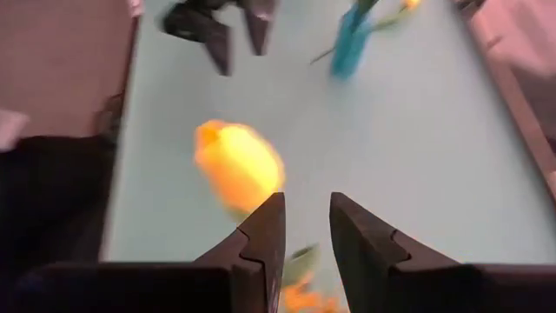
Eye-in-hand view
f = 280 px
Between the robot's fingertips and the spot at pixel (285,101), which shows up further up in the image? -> the spot at pixel (285,101)
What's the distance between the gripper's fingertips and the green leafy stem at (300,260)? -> 346 millimeters
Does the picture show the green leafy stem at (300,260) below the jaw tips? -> yes
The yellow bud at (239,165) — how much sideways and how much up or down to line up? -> left by 30 millimeters, then up by 10 millimeters
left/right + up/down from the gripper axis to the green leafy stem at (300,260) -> right by 15 millimeters, then down by 239 millimeters
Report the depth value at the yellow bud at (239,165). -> 122 millimeters
